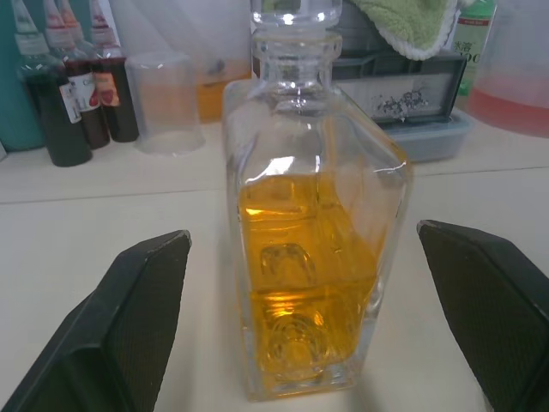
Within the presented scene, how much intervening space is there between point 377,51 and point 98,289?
0.300 metres

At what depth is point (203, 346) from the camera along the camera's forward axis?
0.168m

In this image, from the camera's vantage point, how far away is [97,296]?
0.062 m

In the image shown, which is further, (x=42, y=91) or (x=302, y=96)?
(x=42, y=91)

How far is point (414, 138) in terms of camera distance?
304 mm

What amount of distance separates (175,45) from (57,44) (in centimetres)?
11.2

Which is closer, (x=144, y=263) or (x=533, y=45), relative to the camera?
(x=144, y=263)

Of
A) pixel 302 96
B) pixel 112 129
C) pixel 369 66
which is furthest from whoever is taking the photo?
pixel 112 129

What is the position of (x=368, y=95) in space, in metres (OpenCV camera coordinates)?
(0.086, -0.099, 0.306)

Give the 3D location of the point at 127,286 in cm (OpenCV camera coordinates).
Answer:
(-2.8, 1.6, 6.4)

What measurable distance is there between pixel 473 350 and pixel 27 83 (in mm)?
373

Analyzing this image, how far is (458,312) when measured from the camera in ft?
0.267

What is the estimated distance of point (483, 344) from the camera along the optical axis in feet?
0.236

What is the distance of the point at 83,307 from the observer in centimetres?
6.1

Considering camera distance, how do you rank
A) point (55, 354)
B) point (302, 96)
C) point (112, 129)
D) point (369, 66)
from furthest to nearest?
point (112, 129) → point (369, 66) → point (302, 96) → point (55, 354)

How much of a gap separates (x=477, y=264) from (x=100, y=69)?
37.5 centimetres

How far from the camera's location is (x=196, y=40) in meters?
0.370

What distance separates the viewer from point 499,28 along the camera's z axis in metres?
0.381

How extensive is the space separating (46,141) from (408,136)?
13.36 inches

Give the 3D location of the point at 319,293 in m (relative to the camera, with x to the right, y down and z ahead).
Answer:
(0.016, 0.030, 0.115)

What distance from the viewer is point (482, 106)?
16.76 inches

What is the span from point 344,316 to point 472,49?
18.73 inches
